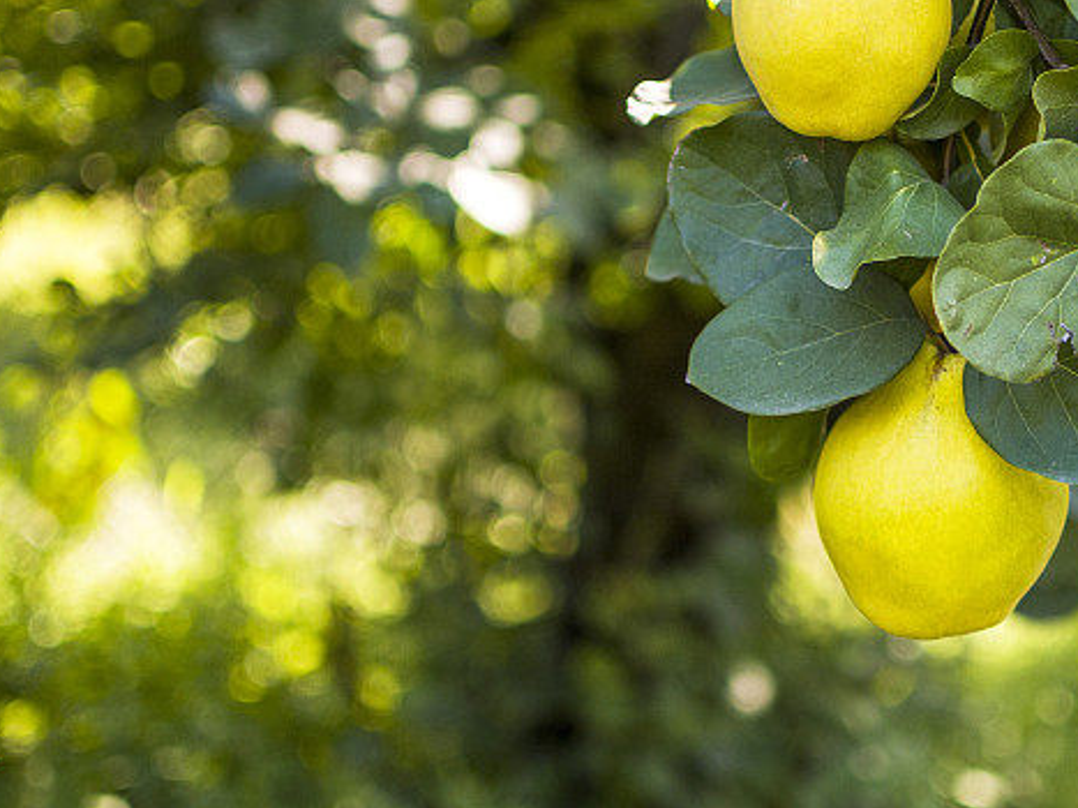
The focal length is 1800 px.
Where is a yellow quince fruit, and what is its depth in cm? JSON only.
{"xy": [931, 509], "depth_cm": 57.1}
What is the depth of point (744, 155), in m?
0.614
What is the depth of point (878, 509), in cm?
57.5
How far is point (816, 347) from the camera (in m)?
0.579
